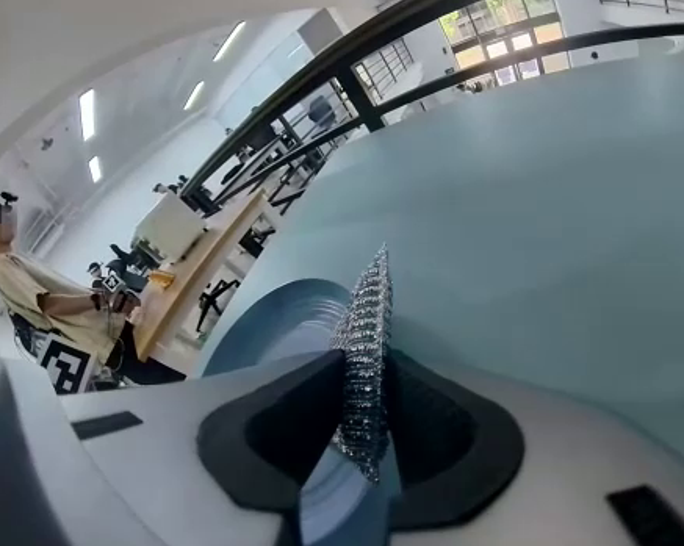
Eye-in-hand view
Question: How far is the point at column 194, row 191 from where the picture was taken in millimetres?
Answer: 1508 mm

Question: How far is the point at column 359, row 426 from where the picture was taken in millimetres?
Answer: 99 mm

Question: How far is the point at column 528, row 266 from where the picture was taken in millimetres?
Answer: 153 mm

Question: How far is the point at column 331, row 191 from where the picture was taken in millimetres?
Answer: 477 mm

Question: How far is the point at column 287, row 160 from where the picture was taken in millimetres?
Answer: 950 mm

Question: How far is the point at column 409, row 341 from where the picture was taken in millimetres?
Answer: 185 mm

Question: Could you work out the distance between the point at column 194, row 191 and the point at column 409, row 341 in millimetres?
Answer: 1838 mm

